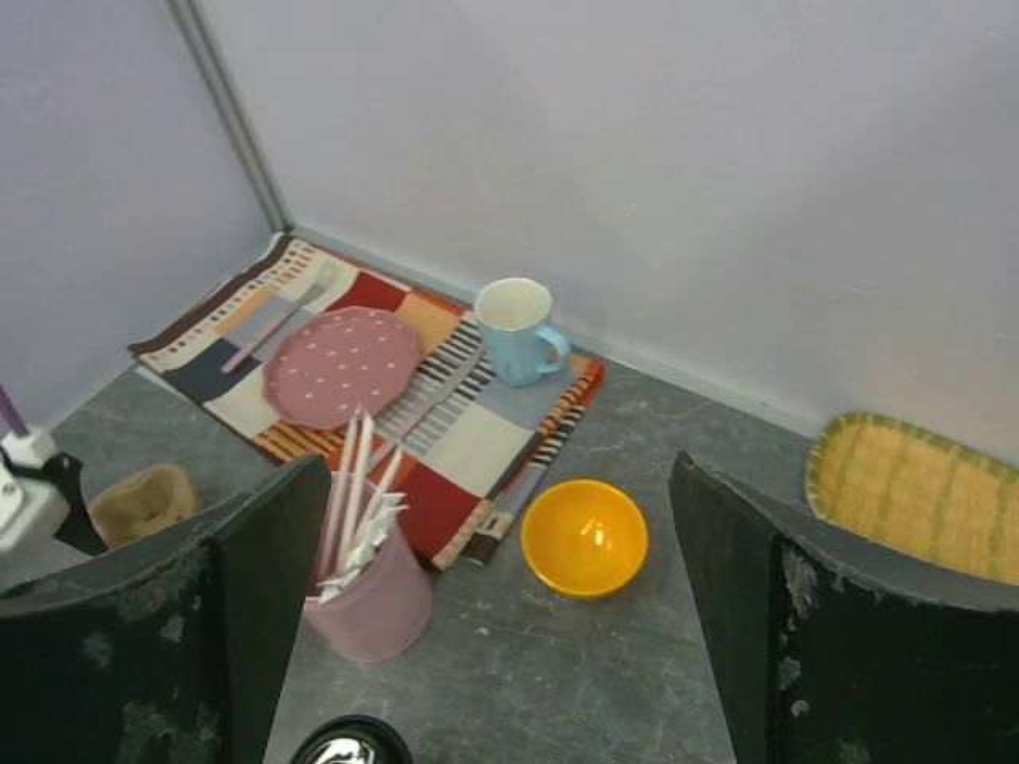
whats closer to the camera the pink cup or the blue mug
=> The pink cup.
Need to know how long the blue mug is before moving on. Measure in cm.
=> ~12.0 centimetres.
